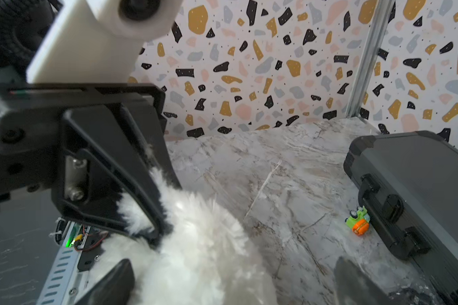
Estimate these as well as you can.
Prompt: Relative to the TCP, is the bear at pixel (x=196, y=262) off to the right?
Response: Nope.

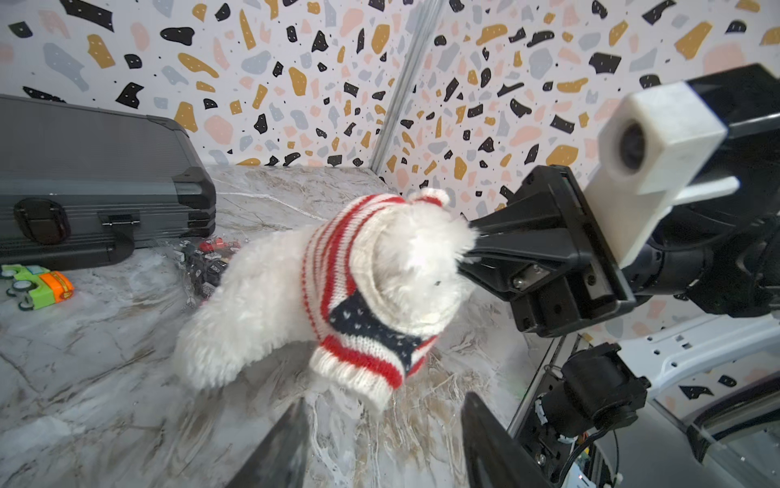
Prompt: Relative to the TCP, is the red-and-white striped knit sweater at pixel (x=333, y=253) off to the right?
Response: Nope.

